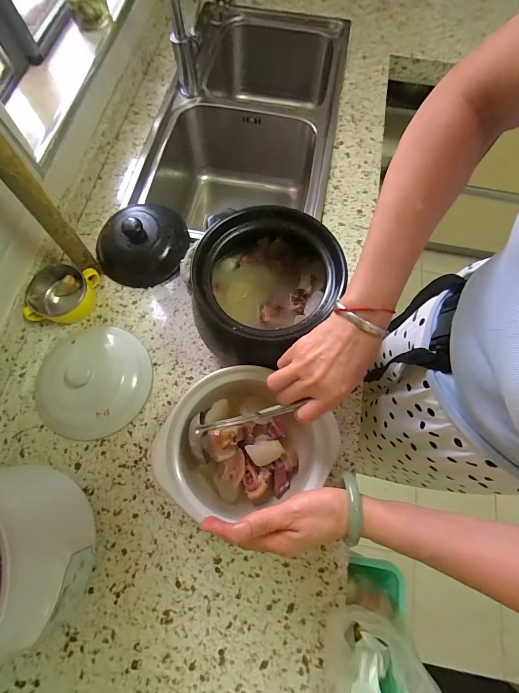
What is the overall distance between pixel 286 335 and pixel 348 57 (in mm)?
838

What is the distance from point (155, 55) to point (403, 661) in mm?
1256

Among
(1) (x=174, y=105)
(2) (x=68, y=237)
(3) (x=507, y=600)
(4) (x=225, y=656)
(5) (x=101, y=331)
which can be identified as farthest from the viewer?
(1) (x=174, y=105)

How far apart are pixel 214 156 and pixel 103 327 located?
0.607 meters

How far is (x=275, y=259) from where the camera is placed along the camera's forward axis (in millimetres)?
520

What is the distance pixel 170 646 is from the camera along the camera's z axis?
0.417 m

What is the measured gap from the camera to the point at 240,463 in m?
0.448

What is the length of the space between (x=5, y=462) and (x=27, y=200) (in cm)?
38.4

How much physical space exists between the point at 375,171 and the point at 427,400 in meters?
0.522

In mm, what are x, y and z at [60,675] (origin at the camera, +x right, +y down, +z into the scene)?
(-253, 419, 404)

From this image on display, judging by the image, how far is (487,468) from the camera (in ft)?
1.226

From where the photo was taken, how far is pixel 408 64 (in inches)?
32.03

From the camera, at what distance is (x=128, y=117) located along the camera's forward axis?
0.709 m

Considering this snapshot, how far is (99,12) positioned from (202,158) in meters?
0.326

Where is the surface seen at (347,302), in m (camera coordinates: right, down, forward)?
(0.089, -0.045, 0.319)

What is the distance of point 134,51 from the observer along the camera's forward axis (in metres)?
0.715

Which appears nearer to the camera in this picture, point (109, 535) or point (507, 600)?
point (507, 600)

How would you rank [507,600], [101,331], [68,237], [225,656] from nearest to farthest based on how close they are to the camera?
1. [507,600]
2. [225,656]
3. [68,237]
4. [101,331]

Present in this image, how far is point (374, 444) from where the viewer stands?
0.609 m

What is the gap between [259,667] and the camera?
40.9 centimetres

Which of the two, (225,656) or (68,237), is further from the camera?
(68,237)

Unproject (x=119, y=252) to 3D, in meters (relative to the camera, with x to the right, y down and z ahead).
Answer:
(-0.249, -0.166, 0.561)

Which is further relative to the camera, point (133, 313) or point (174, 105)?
point (174, 105)
